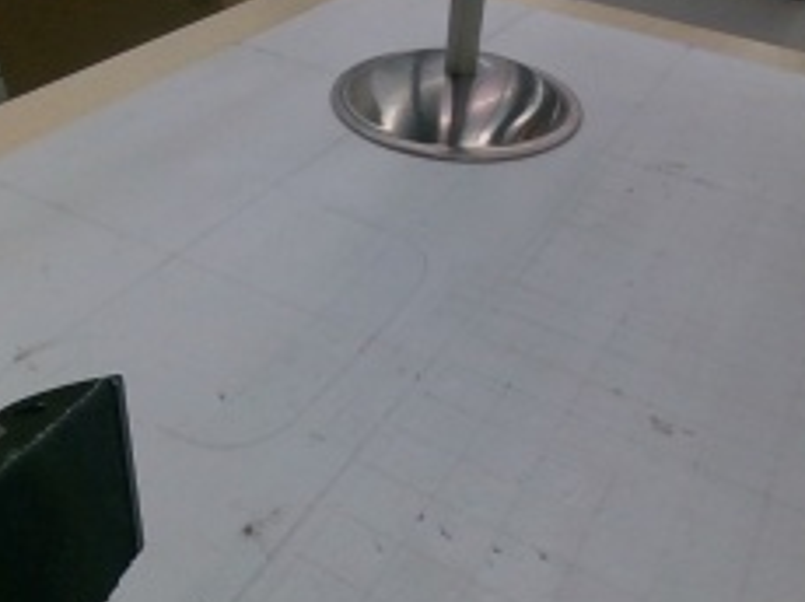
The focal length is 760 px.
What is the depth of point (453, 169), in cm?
39.8
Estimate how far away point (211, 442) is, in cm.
25.4
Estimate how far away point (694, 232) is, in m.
0.369
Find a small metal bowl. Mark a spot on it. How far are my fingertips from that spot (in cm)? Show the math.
Where the fingertips would meet: at (488, 418), depth ≈ 11.4 cm
Small metal bowl: at (498, 113), depth ≈ 43.1 cm
Forward = object depth - fingertip depth = 43.1 - 11.4 = 31.7 cm
Right of the fingertips ≈ 3.3 cm
Down from the fingertips ≈ -15.2 cm
Total distance = √(forward² + right² + down²) = √(31.7² + 3.3² + (-15.2)²) = 35.3 cm
